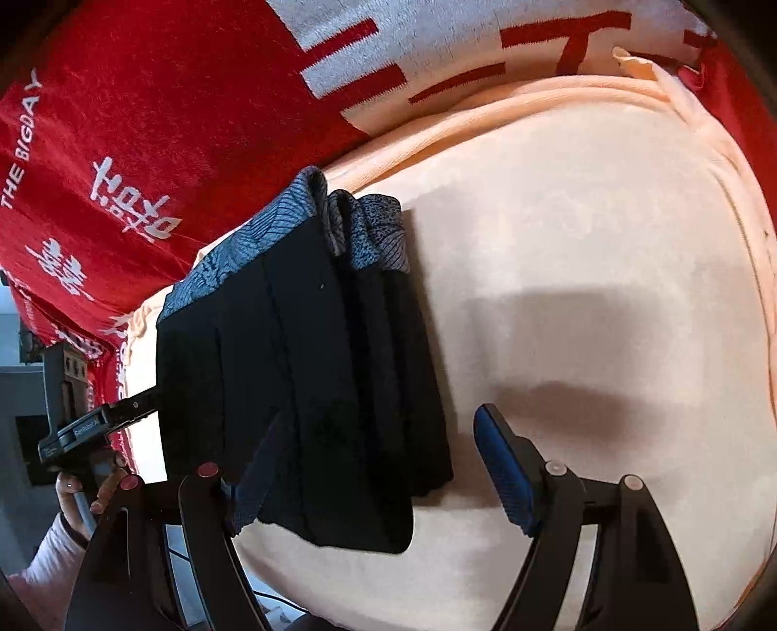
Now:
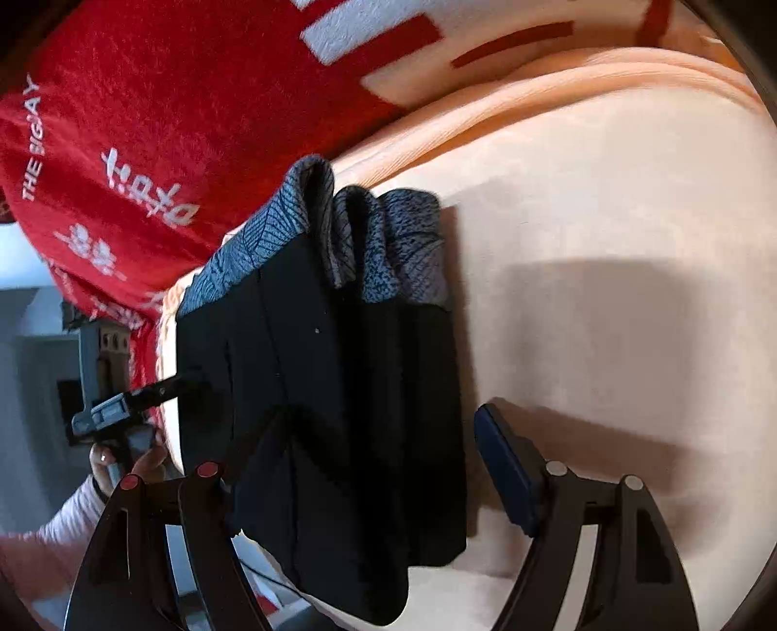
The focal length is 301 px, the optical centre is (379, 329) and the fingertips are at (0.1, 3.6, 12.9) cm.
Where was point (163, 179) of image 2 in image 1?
[153, 191]
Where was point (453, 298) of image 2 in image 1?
[414, 276]
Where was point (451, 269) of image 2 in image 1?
[411, 254]
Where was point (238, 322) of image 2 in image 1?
[236, 306]
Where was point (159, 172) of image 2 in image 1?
[150, 183]
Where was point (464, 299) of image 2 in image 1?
[423, 275]
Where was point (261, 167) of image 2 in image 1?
[247, 183]
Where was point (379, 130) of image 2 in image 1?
[348, 153]
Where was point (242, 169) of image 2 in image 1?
[231, 184]
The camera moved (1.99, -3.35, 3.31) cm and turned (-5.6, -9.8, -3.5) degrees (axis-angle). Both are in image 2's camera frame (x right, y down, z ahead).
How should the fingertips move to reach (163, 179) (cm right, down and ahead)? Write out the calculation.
In image 1: (153, 191)
Lens distortion: significant, but it mostly cancels in the depth
With the camera's turn undone = (153, 191) rotated by (5.6, 9.8, 3.5) degrees = (225, 159)
Shift in x = 225 - 163 = 62 px
Pixels from centre = 225 - 379 = -154 px
Depth = (focal length * move right - pixels from centre * move ahead) / shift = (301 * 1.99 - (-154) * 3.31) / 62 = (598.99 - (-509.74)) / 62 = 1108.73 / 62 = 17.9 cm
Right of the camera ~ -18.1 cm
Down from the camera ~ -12.6 cm
From the fingertips = (right, down, depth) - fingertips = (-18.1, -12.6, 17.9) - (0.1, 3.6, 12.9) = (-18.2, -16.2, 5.0) cm
Between the fingers? no
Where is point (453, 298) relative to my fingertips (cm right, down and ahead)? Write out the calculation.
In image 1: (414, 276)
Lens distortion: small
With the camera's turn undone = (414, 276) rotated by (5.6, 9.8, 3.5) degrees = (474, 246)
Shift in y = 246 - 298 = -52 px
Pixels from centre = 246 - 329 = -83 px
Depth = (focal length * move down - pixels from centre * move ahead) / shift = (301 * (-3.35) - (-83) * 3.31) / (-52) = (-1008.35 - (-274.73)) / (-52) = -733.62 / (-52) = 14.1 cm
Right of the camera = (x - centre x) * depth / focal length = (453 - 379) * 14.1 / 301 = 3.5 cm
Down from the camera = (y - centre y) * depth / focal length = (298 - 329) * 14.1 / 301 = -1.5 cm
From the fingertips = (right, down, depth) - fingertips = (3.5, -1.5, 14.1) - (0.1, 3.6, 12.9) = (3.4, -5.1, 1.2) cm
Between the fingers? no
